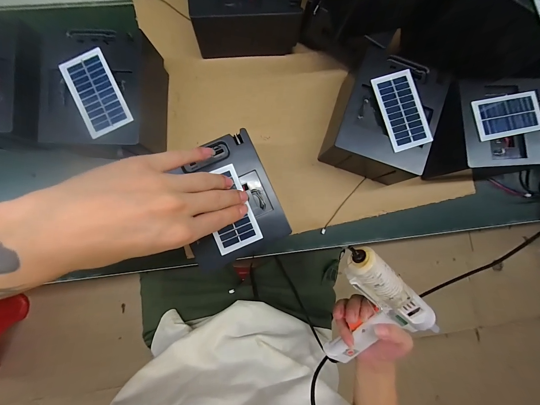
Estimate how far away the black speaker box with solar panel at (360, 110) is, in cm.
32.6
